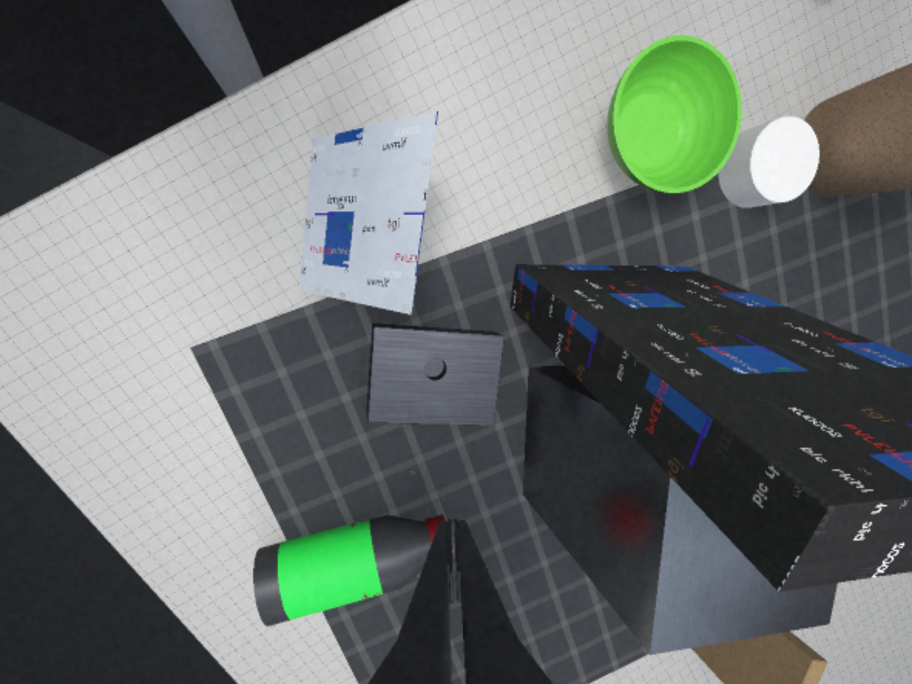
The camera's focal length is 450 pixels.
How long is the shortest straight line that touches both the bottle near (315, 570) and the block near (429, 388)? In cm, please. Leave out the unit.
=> 6.6
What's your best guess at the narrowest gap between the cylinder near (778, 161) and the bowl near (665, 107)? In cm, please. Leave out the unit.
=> 1.9
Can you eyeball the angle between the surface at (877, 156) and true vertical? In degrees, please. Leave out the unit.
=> 2
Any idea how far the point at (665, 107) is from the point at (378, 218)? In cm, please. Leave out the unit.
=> 22.7
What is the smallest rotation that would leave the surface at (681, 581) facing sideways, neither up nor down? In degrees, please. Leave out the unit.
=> 90
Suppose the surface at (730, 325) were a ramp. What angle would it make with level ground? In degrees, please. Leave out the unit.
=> 74
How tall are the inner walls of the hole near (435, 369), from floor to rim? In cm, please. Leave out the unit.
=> 1.0
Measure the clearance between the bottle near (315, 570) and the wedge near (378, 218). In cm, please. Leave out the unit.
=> 14.5
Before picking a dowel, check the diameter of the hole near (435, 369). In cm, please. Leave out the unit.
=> 1.5
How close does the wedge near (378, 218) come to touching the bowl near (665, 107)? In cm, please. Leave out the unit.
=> 12.1
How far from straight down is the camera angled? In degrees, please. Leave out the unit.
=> 16
